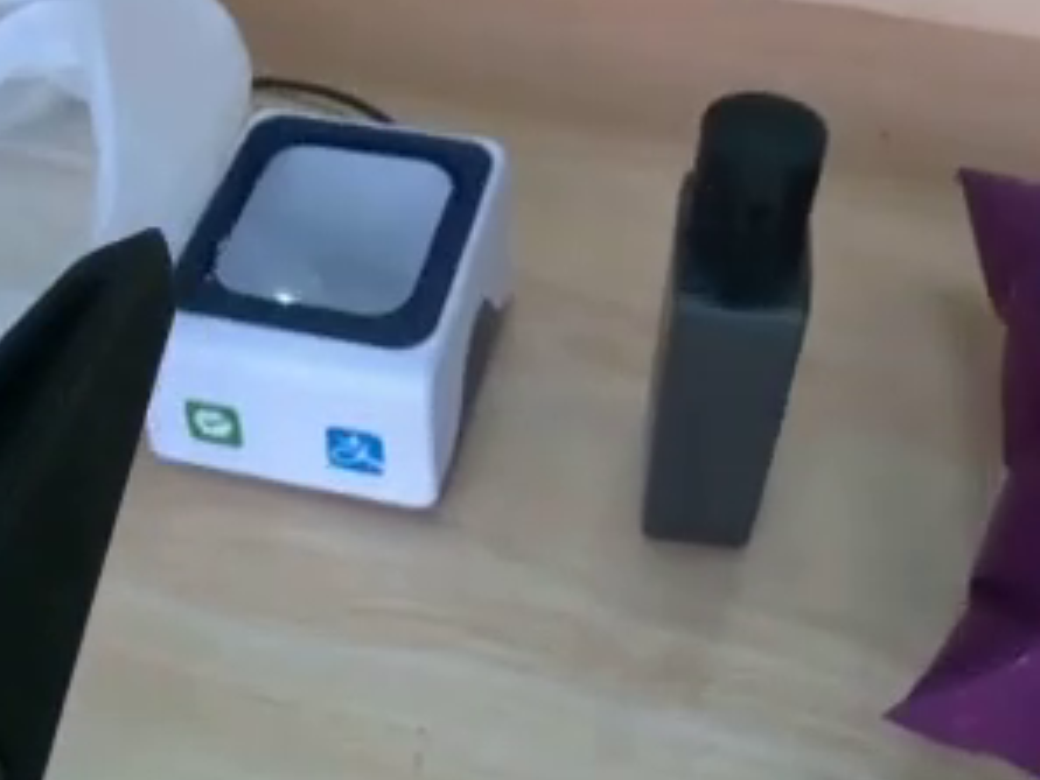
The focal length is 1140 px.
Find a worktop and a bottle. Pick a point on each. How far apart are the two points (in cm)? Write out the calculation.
Worktop: pixel (576, 697), depth ≈ 33.1 cm
Bottle: pixel (716, 383), depth ≈ 31.0 cm
Difference across the image ≈ 10.0 cm
Depth difference = 33.1 − 31.0 = 2.1 cm
Straight-line distance = √(difference across the image² + depth difference²) = √(10.0² + 2.1²) = 10.2 cm
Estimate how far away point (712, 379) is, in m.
0.310
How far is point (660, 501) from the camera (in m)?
0.353
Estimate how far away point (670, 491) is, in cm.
34.8
